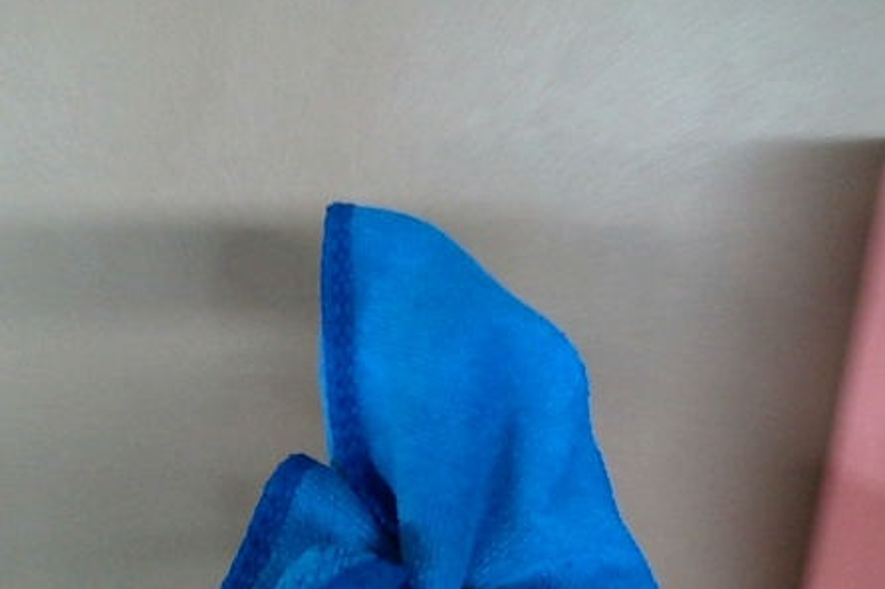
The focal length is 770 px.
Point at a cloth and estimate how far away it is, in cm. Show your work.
Pixel: (463, 480)
Edges: (224, 580), (591, 435)
Apparent size = √((591 - 224)² + (580 - 435)²) = 395 px
Actual size ≈ 8.5 cm
Depth = focal length · actual size / apparent size = 770 · 8.5 / 395 = 16.6 cm
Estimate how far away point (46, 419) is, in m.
0.252
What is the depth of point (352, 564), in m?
0.137
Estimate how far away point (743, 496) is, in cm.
25.4
